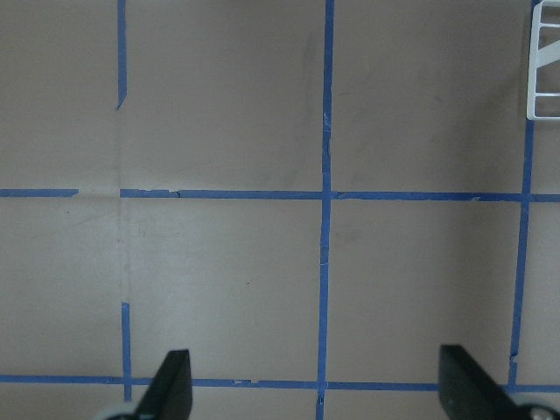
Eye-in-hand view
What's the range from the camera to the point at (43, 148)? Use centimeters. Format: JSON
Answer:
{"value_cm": 49.0}
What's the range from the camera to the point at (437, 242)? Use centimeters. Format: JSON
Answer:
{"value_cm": 49.1}
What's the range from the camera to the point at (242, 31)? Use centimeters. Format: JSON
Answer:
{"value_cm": 47.2}
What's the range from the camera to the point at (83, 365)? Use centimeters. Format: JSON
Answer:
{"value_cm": 51.5}
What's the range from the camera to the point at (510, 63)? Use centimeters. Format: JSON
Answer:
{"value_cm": 47.0}
